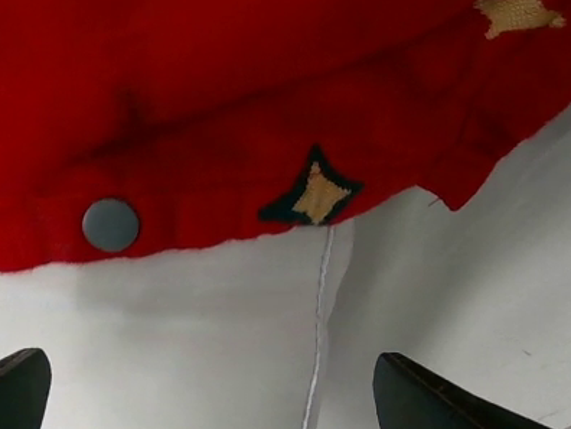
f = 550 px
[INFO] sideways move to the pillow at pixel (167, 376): left 1.7 cm
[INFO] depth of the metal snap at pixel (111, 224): 14.1 cm
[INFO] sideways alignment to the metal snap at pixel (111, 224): left 2.6 cm
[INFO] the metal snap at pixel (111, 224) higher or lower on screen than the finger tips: higher
